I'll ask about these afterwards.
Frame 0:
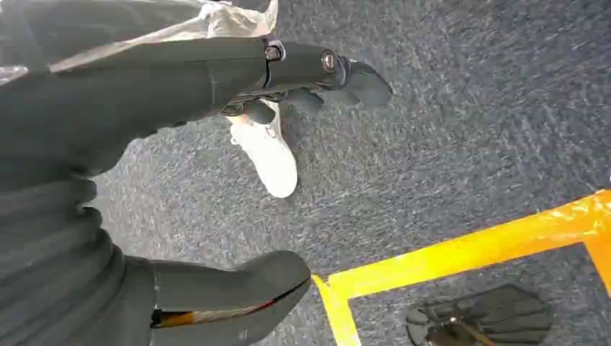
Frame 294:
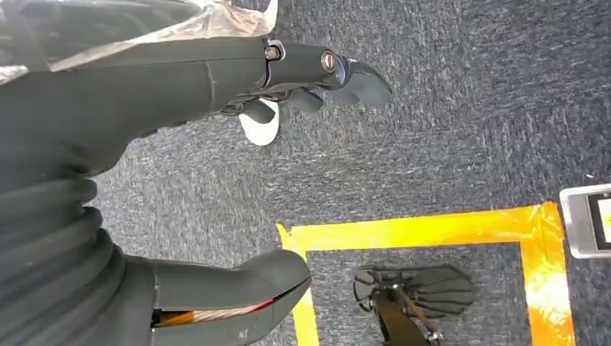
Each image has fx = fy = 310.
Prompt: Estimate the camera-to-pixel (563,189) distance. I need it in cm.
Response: 50.7 cm

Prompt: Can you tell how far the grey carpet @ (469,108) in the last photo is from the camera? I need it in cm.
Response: 55.9 cm

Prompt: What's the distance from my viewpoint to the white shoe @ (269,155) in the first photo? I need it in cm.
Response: 75.1 cm

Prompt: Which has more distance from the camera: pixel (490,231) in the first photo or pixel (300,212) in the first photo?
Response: pixel (300,212) in the first photo

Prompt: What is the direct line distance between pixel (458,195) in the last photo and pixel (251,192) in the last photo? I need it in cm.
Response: 48.3 cm

